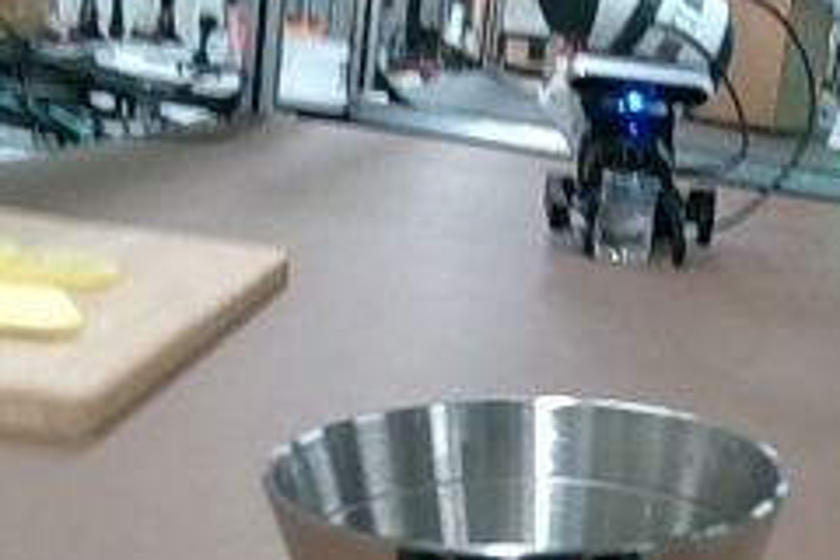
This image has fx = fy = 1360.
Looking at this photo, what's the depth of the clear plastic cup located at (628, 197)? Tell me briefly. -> Along the camera's viewing axis, the clear plastic cup located at (628, 197) is 106.2 cm out.
